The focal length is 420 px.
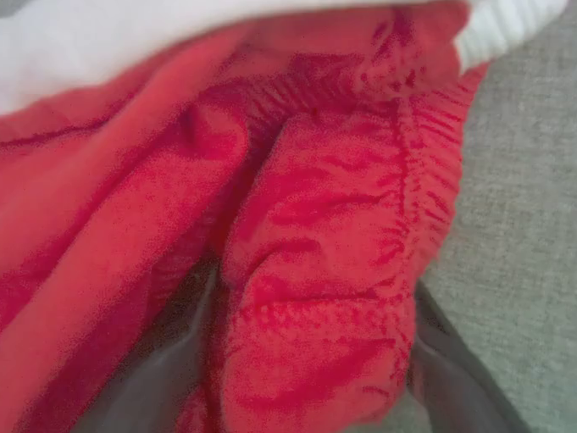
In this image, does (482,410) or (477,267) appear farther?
(477,267)

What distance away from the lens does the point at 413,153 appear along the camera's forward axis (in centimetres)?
8.9

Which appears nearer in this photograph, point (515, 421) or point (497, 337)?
point (515, 421)

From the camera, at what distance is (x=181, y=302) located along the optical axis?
3.50 inches

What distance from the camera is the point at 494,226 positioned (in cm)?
9.1

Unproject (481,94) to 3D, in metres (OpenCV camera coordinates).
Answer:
(0.045, -0.028, 0.098)

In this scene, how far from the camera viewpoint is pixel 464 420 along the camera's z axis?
0.215 ft

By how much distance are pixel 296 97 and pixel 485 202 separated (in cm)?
4.8

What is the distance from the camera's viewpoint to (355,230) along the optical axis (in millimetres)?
84

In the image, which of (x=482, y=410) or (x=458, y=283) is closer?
(x=482, y=410)

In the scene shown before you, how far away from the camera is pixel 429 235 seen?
0.088 meters

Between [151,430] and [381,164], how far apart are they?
6.6 centimetres

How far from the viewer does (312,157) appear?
3.50 inches

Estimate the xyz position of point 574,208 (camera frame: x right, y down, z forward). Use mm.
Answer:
(60, -2, 87)

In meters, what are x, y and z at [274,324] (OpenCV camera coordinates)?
(-0.002, 0.020, 0.078)

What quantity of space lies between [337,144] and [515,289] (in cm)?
4.8

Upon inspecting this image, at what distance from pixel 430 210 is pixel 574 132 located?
36 millimetres

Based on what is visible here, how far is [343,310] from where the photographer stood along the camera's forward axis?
8.0 centimetres

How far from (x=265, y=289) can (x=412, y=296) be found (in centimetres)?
3.0

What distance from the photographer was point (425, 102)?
0.092m

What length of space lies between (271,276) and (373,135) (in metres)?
0.037
